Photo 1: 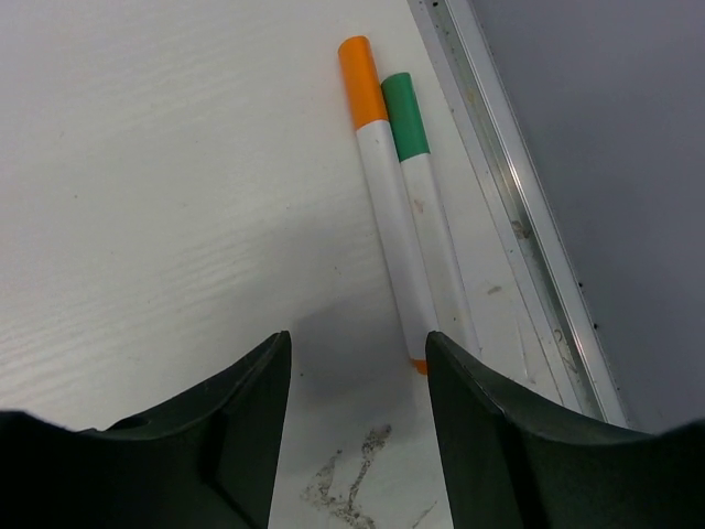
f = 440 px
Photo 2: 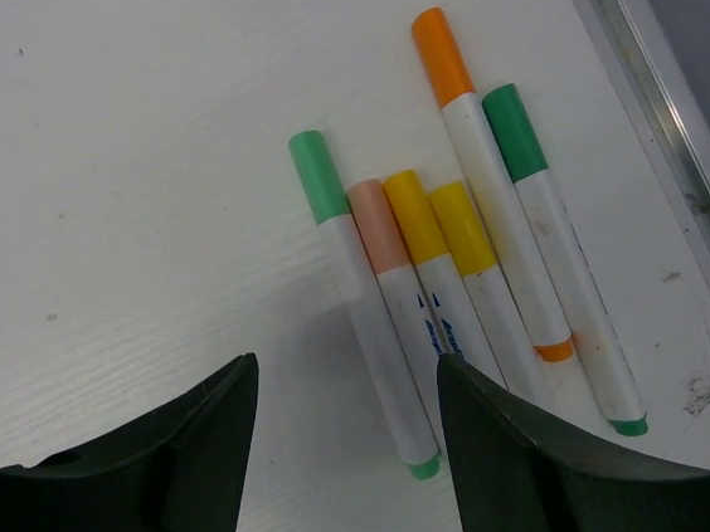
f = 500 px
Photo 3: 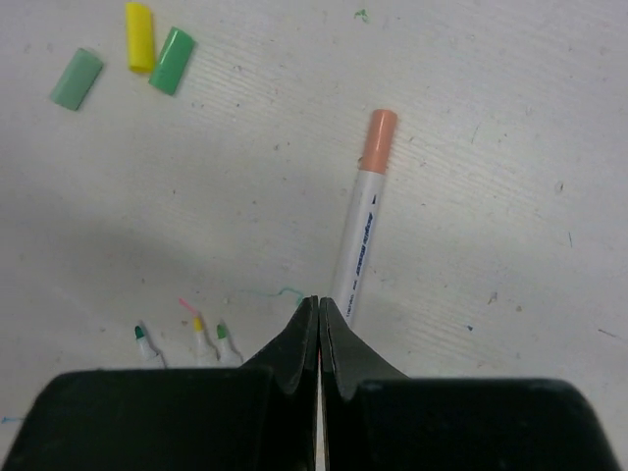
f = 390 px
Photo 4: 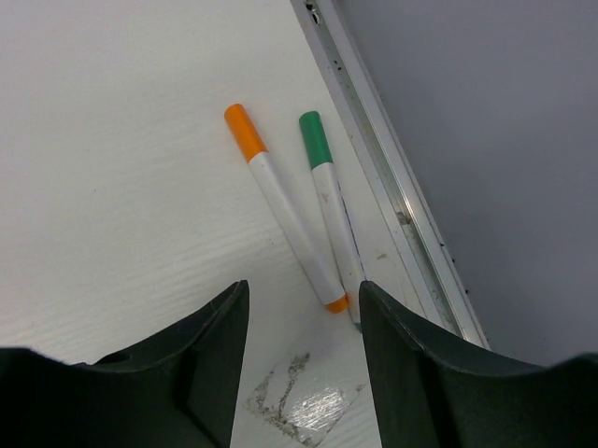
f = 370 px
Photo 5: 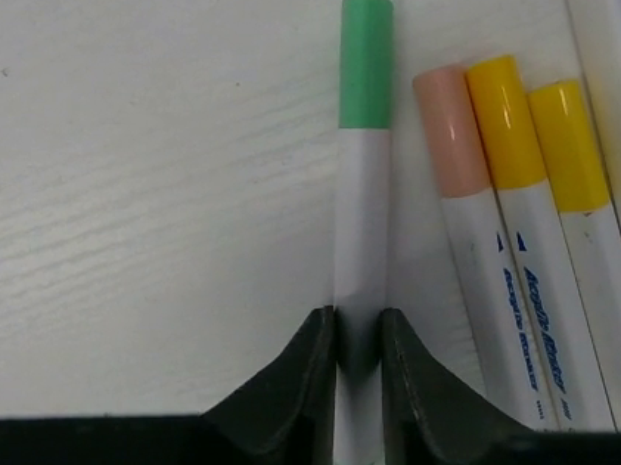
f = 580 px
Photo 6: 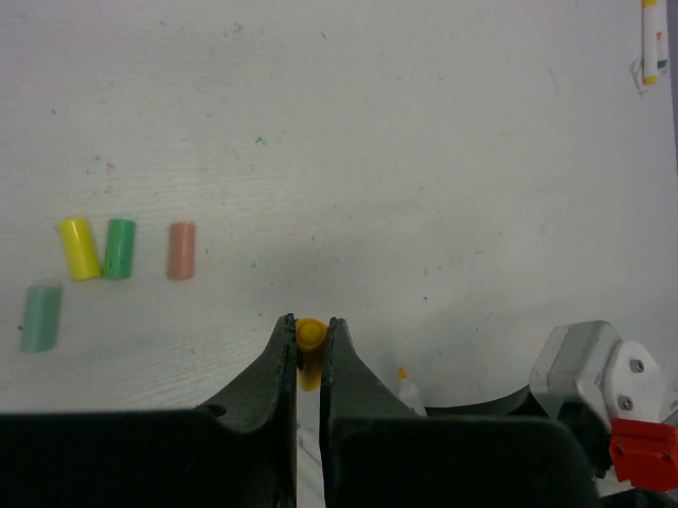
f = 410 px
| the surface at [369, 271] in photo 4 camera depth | 20.5 cm |
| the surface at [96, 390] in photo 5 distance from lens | 16.7 cm |
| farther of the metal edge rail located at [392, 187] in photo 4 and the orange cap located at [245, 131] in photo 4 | The metal edge rail |
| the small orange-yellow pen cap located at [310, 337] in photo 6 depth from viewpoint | 13.2 cm |
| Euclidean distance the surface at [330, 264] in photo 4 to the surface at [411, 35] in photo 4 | 13.6 cm |
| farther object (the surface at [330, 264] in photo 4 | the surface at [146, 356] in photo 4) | The surface at [330, 264] in photo 4 |
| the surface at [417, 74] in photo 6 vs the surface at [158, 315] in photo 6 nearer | The surface at [158, 315] in photo 6 |
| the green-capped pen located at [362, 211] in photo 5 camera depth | 13.3 cm |
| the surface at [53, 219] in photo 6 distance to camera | 20.1 cm |
